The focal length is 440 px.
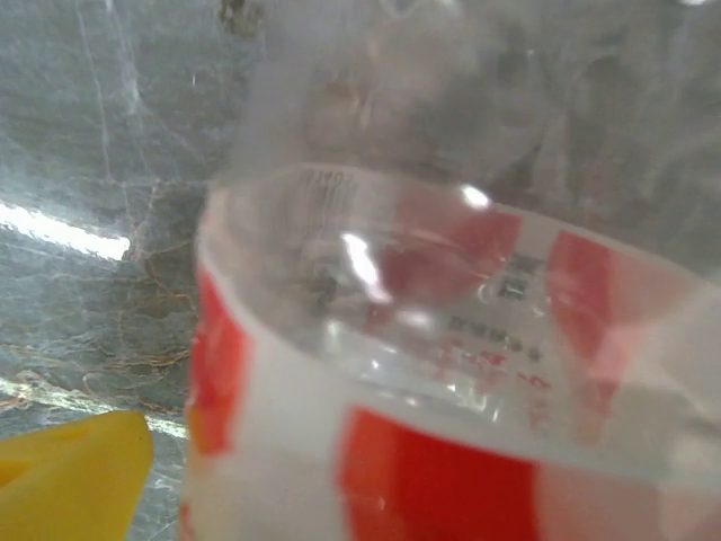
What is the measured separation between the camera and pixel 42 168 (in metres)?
0.078

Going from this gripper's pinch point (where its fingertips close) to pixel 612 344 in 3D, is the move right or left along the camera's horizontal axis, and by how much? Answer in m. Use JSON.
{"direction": "right", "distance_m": 0.056}

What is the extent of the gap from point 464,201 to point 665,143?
0.136 ft

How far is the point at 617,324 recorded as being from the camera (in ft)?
0.324

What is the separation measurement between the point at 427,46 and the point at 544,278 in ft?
0.171

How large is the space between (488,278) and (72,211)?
0.268ft

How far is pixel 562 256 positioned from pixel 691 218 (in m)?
0.030

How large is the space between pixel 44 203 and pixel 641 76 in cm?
11.2

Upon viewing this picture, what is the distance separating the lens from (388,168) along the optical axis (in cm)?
8.4

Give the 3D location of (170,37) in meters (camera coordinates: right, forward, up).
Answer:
(-0.032, 0.071, 0.037)

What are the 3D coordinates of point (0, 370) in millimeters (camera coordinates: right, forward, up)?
(-79, 94, -22)

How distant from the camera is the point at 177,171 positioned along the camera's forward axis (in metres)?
0.079

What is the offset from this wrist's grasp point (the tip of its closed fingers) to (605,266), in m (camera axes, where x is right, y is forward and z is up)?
(0.052, 0.003, 0.035)

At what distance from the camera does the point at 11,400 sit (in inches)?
3.82

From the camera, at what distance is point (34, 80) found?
0.240 ft

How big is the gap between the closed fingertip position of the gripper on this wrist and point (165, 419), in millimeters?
48

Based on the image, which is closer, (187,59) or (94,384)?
(187,59)

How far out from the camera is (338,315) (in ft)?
0.290

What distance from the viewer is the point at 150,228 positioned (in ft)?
0.273

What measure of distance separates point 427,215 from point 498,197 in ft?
0.049

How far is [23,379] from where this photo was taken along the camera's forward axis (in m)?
0.095

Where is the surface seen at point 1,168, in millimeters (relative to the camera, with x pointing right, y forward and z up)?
(-65, 78, 18)
